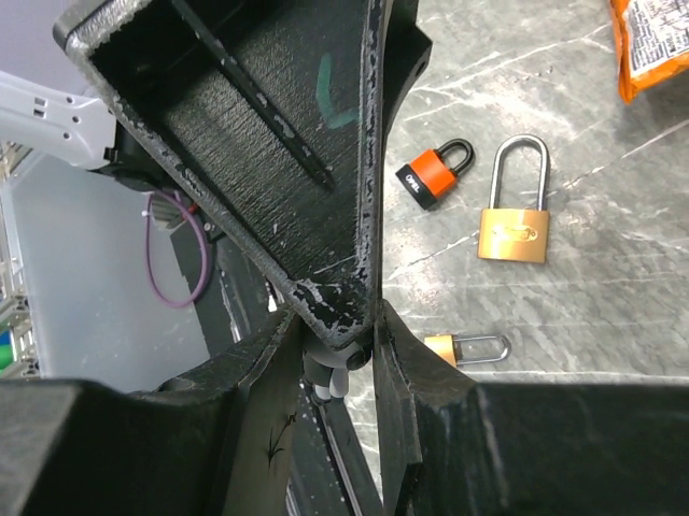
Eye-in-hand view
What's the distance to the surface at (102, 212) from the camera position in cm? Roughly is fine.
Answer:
about 67 centimeters
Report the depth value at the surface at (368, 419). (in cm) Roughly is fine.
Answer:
about 43 centimeters
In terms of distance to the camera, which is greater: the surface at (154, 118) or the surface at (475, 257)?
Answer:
the surface at (475, 257)
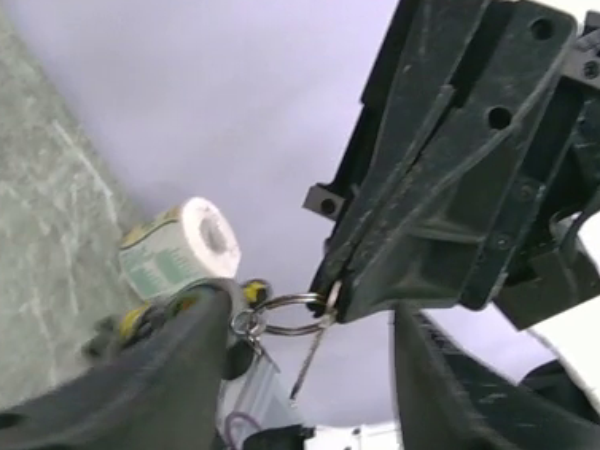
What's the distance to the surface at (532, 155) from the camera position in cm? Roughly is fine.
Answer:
about 22 centimeters
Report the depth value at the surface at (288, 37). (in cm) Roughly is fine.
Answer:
about 70 centimeters
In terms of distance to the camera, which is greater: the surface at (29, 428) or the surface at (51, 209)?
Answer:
the surface at (51, 209)
